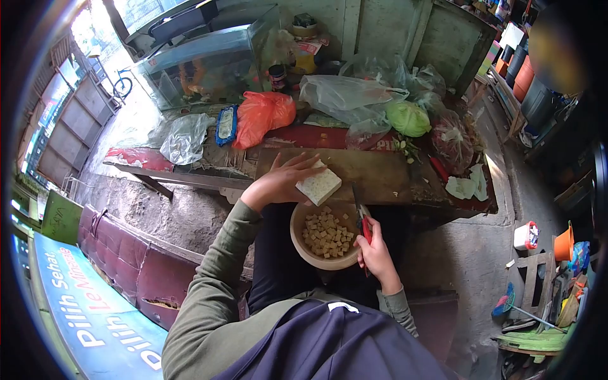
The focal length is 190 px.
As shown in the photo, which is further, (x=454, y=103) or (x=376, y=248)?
(x=454, y=103)

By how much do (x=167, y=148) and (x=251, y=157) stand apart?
0.36 m

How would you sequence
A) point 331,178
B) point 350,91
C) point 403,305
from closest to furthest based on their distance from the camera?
point 403,305 < point 331,178 < point 350,91

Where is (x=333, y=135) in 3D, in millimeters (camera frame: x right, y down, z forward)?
(74, -179, 592)

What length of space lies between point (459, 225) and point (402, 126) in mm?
1109

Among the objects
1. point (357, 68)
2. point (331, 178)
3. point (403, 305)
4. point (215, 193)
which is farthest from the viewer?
point (215, 193)

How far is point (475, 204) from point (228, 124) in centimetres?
87.3

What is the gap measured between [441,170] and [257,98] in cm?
60.8

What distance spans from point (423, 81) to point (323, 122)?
40.1 centimetres

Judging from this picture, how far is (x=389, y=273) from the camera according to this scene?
342mm

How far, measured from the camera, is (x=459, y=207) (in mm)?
494

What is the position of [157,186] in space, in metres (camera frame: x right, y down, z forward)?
(-1.075, -0.042, 1.057)

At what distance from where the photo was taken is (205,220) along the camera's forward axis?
46.64 inches

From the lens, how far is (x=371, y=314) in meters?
0.25

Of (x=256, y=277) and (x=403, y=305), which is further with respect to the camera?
(x=256, y=277)

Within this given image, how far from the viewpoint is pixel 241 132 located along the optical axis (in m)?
0.53

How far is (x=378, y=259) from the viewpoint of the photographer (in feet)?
1.18

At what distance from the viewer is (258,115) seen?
51.2 centimetres

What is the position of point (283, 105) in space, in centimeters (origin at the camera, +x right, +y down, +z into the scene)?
(-7.3, -24.5, 50.9)

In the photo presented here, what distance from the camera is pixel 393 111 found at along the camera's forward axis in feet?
1.76

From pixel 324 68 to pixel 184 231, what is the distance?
134.5 cm

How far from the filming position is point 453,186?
0.49m

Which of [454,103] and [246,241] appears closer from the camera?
[246,241]
